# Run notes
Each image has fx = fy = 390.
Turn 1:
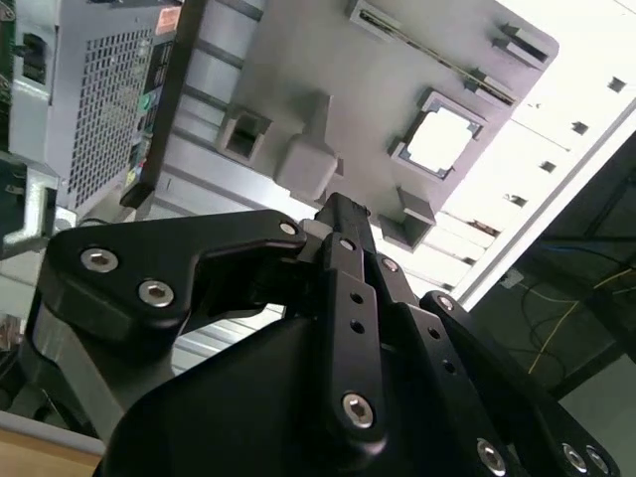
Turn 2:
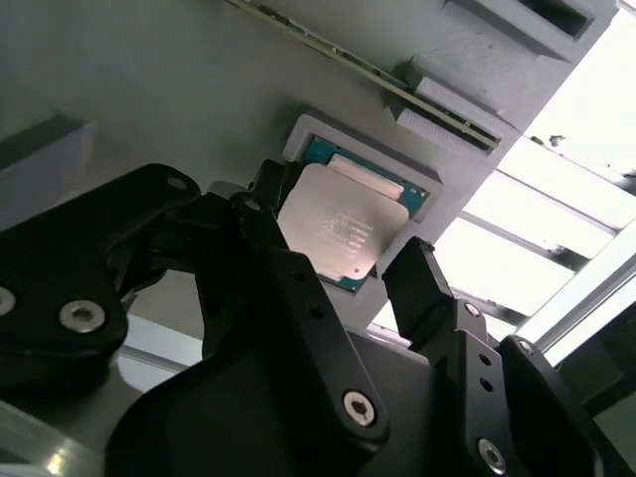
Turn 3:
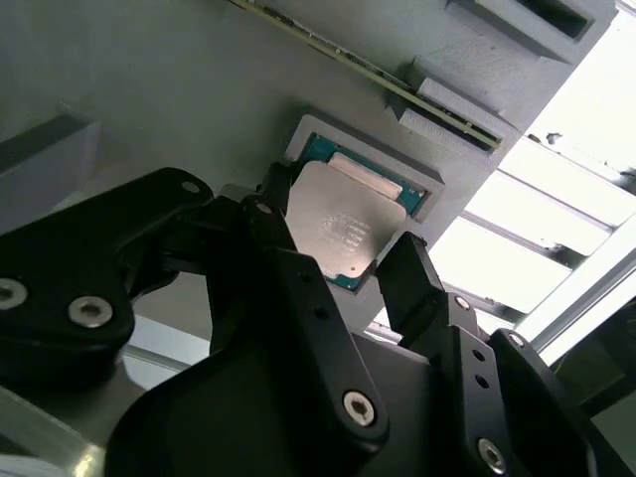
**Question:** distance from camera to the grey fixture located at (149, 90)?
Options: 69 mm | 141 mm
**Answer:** 141 mm

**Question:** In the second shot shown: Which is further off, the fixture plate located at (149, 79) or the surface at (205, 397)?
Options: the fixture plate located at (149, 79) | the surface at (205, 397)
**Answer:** the fixture plate located at (149, 79)

